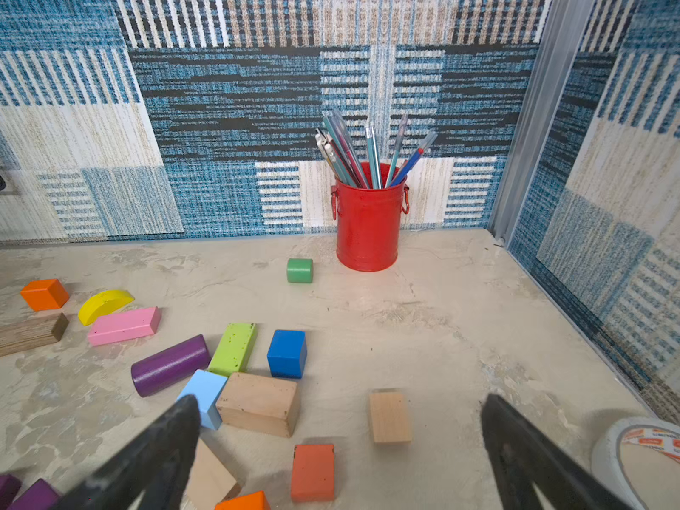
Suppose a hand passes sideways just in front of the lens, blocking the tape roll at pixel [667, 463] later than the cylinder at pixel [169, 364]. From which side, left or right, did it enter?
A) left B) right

A

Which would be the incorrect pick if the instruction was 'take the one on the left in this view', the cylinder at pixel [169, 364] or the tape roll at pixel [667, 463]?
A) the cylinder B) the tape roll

B

